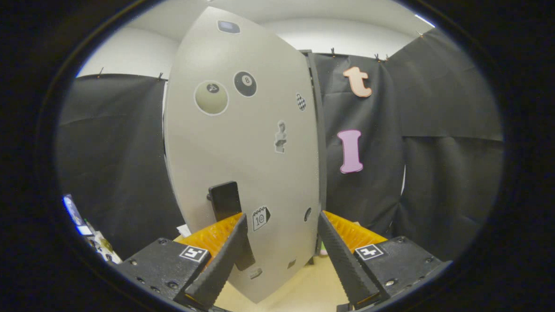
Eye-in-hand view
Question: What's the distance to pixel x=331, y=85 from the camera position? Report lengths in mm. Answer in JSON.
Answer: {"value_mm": 834}

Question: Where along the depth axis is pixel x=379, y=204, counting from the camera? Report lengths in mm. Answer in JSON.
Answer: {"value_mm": 826}

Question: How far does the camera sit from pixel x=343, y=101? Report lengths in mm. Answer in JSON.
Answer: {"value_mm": 825}

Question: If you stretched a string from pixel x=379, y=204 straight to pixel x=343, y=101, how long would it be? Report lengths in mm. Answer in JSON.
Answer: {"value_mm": 838}

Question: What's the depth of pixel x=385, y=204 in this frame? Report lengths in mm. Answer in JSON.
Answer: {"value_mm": 813}

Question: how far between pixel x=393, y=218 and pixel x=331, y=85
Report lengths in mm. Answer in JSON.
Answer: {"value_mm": 1194}

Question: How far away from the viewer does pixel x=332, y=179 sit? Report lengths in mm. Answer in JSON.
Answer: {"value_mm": 896}

